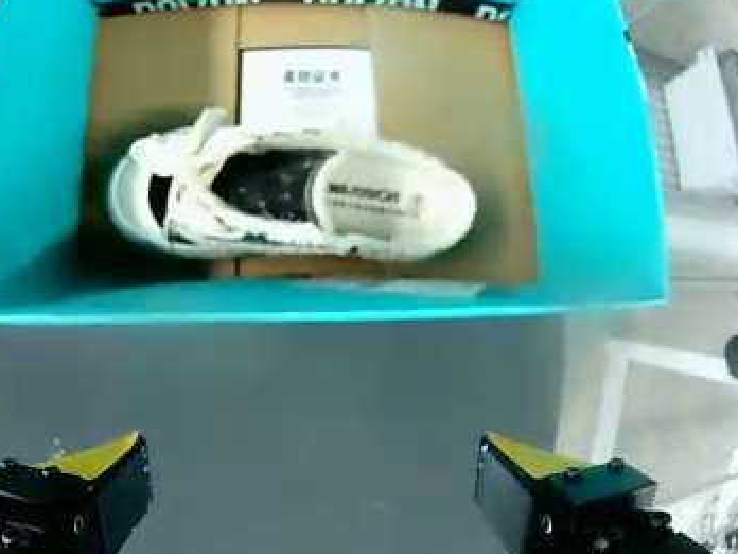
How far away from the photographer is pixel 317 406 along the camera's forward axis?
1.132 ft

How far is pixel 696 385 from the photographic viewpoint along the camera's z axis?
3.492 feet

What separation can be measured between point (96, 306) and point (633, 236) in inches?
12.37

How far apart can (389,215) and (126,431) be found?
0.283m

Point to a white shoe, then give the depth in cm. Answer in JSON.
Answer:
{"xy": [285, 189], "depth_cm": 28.3}

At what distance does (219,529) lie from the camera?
333mm

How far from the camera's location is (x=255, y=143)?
0.847 feet

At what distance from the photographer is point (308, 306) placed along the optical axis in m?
0.206

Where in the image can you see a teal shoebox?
(306, 283)

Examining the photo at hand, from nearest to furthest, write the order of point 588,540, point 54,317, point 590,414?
point 588,540 < point 54,317 < point 590,414

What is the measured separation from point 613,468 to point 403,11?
38.7 centimetres

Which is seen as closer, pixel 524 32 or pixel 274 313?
pixel 274 313

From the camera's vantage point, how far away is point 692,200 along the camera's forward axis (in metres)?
1.122

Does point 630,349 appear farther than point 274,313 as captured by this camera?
Yes

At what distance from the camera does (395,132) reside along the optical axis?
13.94 inches

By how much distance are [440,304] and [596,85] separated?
200 mm

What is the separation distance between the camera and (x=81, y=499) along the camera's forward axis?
2.65 inches

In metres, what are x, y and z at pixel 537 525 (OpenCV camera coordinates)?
(0.037, 0.052, 0.080)

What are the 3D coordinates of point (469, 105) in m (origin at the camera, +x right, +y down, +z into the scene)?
(0.089, -0.147, 0.361)
